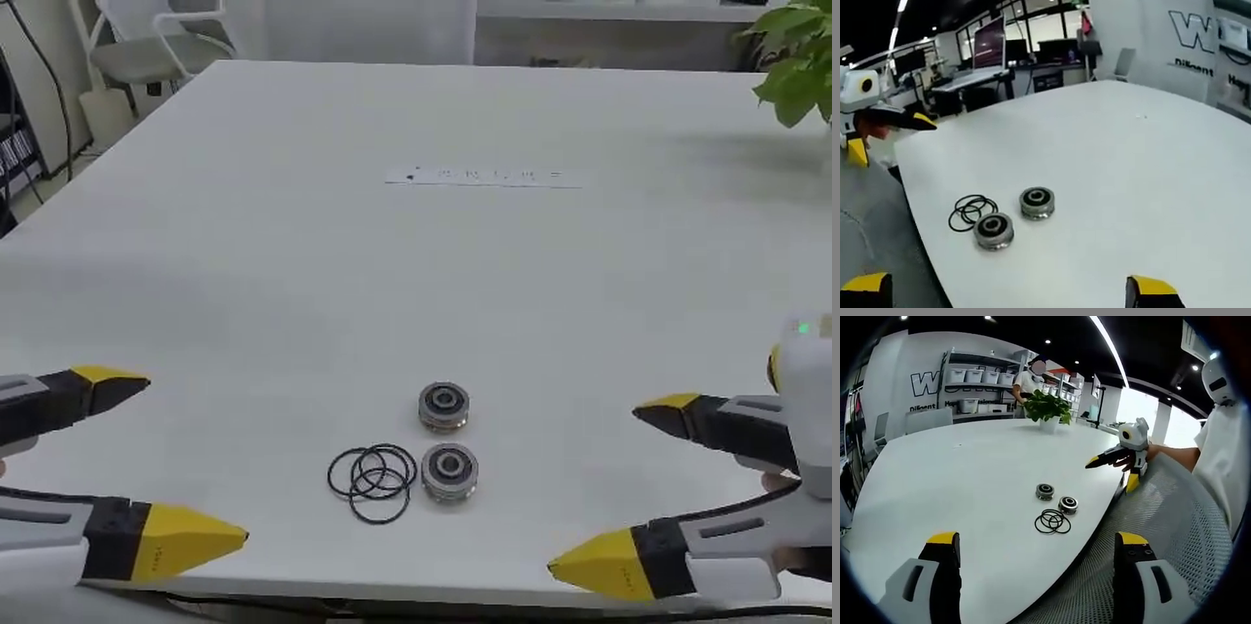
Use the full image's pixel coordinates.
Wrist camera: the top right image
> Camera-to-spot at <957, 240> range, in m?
approximately 0.197 m
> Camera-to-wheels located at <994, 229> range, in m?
approximately 0.189 m
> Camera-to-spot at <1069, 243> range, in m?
approximately 0.194 m
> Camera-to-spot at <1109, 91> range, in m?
approximately 0.746 m
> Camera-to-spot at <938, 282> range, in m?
approximately 0.158 m
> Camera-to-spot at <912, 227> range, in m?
approximately 0.225 m
